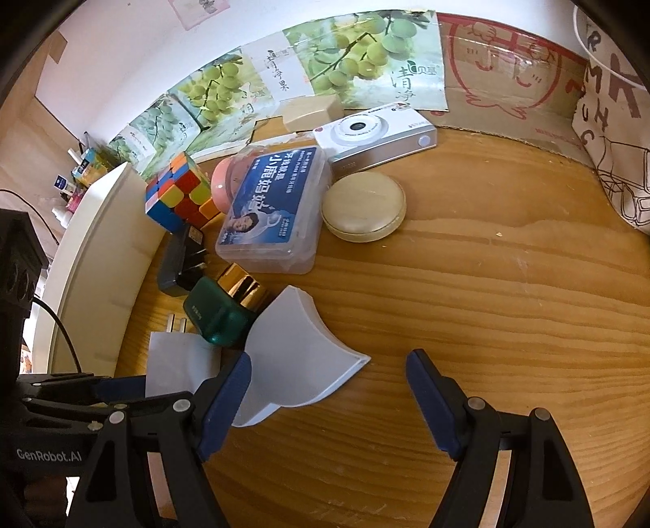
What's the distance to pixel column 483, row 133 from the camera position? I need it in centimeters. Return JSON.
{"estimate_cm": 15.9}
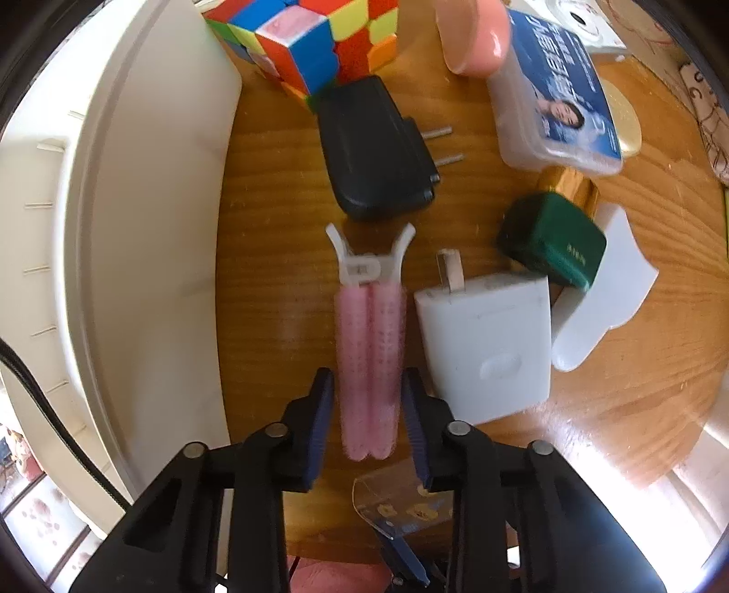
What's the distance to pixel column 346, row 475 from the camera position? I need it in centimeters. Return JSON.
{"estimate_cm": 13.8}
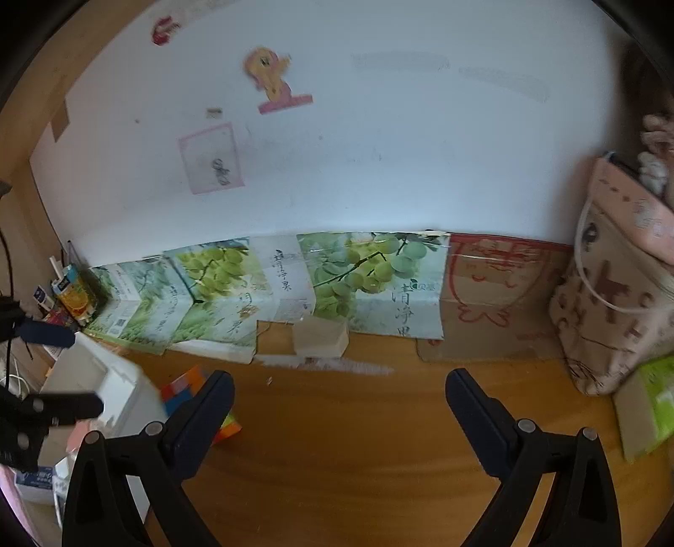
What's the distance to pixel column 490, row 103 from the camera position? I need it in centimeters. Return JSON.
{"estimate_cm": 14.7}
